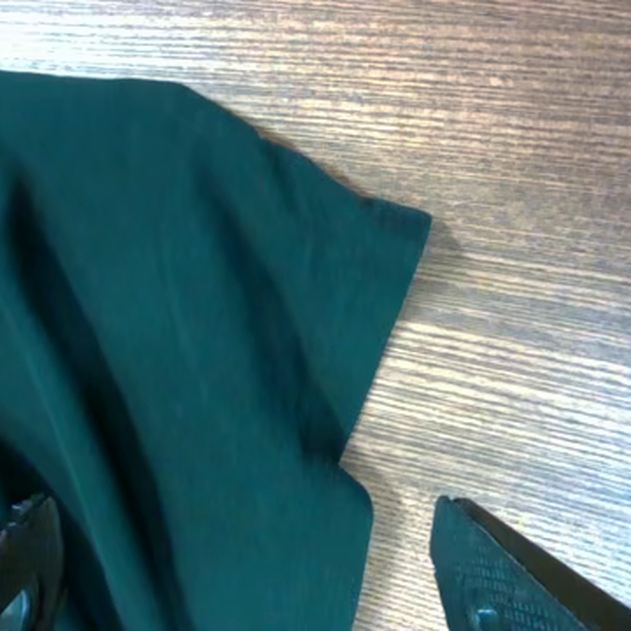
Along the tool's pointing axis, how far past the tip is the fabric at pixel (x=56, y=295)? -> 0.118 m
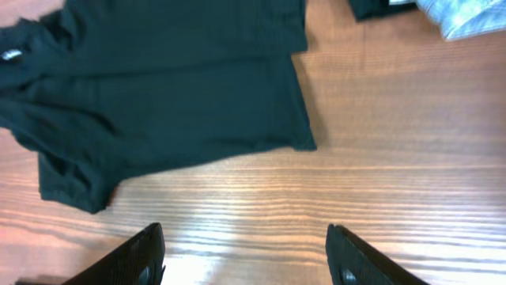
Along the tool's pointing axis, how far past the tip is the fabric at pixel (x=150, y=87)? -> 0.339 m
